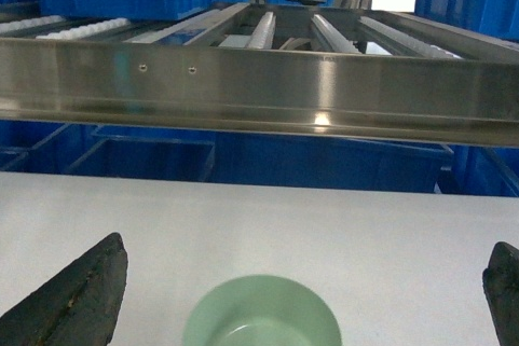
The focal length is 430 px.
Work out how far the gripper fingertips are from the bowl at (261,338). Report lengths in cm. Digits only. 30.2
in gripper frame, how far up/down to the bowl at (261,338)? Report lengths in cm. down: 25.3
